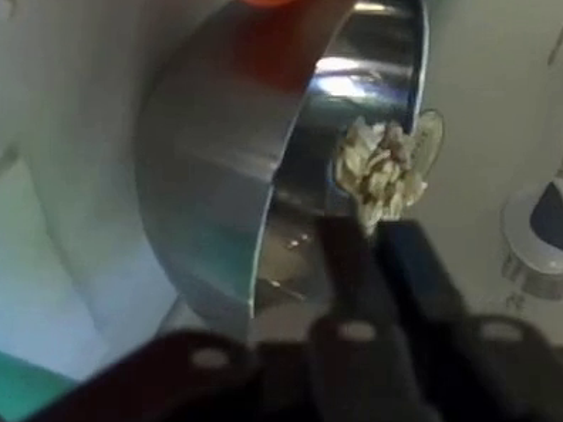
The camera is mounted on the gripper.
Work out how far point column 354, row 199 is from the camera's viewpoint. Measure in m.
0.336
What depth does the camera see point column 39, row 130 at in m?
0.264
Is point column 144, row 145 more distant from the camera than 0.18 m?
yes
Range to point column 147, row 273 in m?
0.342
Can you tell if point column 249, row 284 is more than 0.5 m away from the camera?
no
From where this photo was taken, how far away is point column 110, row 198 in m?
0.307
